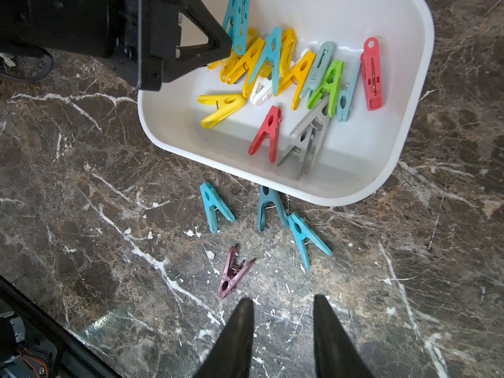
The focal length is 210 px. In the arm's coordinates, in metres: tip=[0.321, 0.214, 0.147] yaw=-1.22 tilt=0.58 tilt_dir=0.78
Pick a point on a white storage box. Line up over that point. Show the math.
White storage box: pixel (355, 163)
Where the gripper would land: (317, 246)
Error right in the picture ≈ 0.040 m
Error up in the picture ≈ 0.081 m
Picture right, in the arm's axes = (cos(yaw), sin(yaw)) = (cos(-1.22), sin(-1.22)) = (0.344, -0.939)
Picture up, in the arm's axes = (-sin(yaw), cos(yaw)) = (0.939, 0.344)
Move = error right * picture right + error up * picture up = 0.040 * (0.344, -0.939) + 0.081 * (0.939, 0.344) = (0.090, -0.010) m
Goal = tip + move = (0.321, 0.214) + (0.090, -0.010) = (0.411, 0.204) m
Distance to move = sqrt(0.090^2 + (-0.010)^2) = 0.091 m
Lined up already (within 0.02 m)? 0.091 >= 0.02, so no
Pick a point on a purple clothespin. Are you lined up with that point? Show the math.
Purple clothespin: pixel (233, 271)
Where the gripper would land: (317, 246)
Error right in the picture ≈ -0.094 m
Error up in the picture ≈ -0.030 m
Picture right, in the arm's axes = (cos(yaw), sin(yaw)) = (cos(-1.22), sin(-1.22)) = (0.344, -0.939)
Picture up, in the arm's axes = (-sin(yaw), cos(yaw)) = (0.939, 0.344)
Move = error right * picture right + error up * picture up = -0.094 * (0.344, -0.939) + (-0.030) * (0.939, 0.344) = (-0.061, 0.078) m
Goal = tip + move = (0.321, 0.214) + (-0.061, 0.078) = (0.260, 0.292) m
Distance to move = sqrt((-0.061)^2 + 0.078^2) = 0.099 m
Lined up (within 0.02 m)? 0.099 >= 0.02, so no
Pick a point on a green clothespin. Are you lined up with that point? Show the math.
Green clothespin: pixel (330, 83)
Where the gripper would land: (317, 246)
Error right in the picture ≈ 0.016 m
Error up in the picture ≈ 0.155 m
Picture right, in the arm's axes = (cos(yaw), sin(yaw)) = (cos(-1.22), sin(-1.22)) = (0.344, -0.939)
Picture up, in the arm's axes = (-sin(yaw), cos(yaw)) = (0.939, 0.344)
Move = error right * picture right + error up * picture up = 0.016 * (0.344, -0.939) + 0.155 * (0.939, 0.344) = (0.151, 0.038) m
Goal = tip + move = (0.321, 0.214) + (0.151, 0.038) = (0.472, 0.252) m
Distance to move = sqrt(0.151^2 + 0.038^2) = 0.156 m
Lined up (within 0.02 m)? 0.156 >= 0.02, so no
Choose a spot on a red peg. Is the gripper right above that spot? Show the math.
Red peg: pixel (370, 57)
Where the gripper would land: (317, 246)
Error right in the picture ≈ 0.052 m
Error up in the picture ≈ 0.166 m
Picture right, in the arm's axes = (cos(yaw), sin(yaw)) = (cos(-1.22), sin(-1.22)) = (0.344, -0.939)
Picture up, in the arm's axes = (-sin(yaw), cos(yaw)) = (0.939, 0.344)
Move = error right * picture right + error up * picture up = 0.052 * (0.344, -0.939) + 0.166 * (0.939, 0.344) = (0.174, 0.008) m
Goal = tip + move = (0.321, 0.214) + (0.174, 0.008) = (0.495, 0.222) m
Distance to move = sqrt(0.174^2 + 0.008^2) = 0.174 m
Lined up (within 0.02 m)? 0.174 >= 0.02, so no
